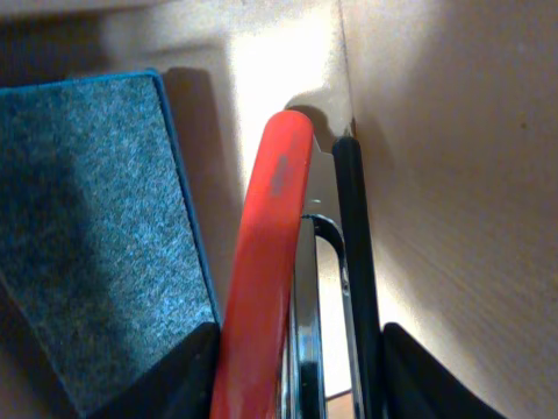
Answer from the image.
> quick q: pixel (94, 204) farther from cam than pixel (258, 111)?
No.
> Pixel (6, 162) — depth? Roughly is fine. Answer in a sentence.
I'd estimate 4 in.
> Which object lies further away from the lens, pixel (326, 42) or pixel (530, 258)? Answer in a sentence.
The farther one is pixel (326, 42).
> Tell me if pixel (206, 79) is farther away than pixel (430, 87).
Yes.
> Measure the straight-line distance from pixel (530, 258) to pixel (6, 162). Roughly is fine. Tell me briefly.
Best guess: 5 in.
